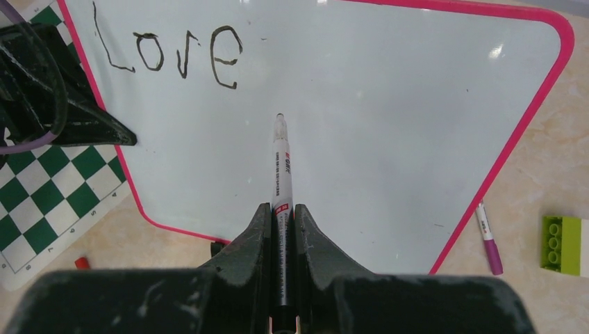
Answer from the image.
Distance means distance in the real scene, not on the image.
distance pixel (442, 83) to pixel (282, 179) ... 0.15 meters
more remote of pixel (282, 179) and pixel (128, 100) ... pixel (128, 100)
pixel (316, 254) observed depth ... 0.09 meters
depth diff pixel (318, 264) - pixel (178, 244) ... -0.32 meters
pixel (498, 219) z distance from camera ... 0.37 meters
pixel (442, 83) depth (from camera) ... 0.21 meters
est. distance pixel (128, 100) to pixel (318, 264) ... 0.26 meters
